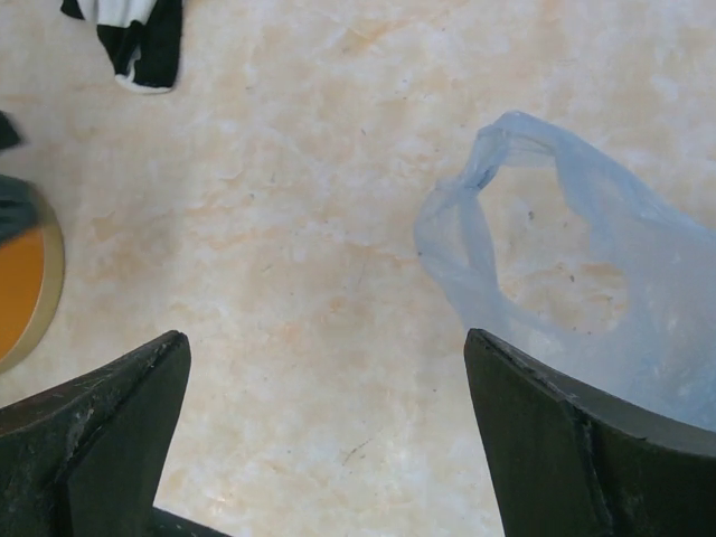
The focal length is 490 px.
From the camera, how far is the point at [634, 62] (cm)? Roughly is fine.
38 cm, roughly.

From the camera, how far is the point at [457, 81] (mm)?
The point at [457, 81] sits about 411 mm away.

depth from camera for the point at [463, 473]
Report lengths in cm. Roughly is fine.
The point at [463, 473] sits about 36 cm away.

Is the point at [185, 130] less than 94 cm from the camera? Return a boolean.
true

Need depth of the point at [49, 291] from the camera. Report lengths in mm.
Looks like 474 mm.

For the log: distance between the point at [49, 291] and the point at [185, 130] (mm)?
That's roughly 213 mm.

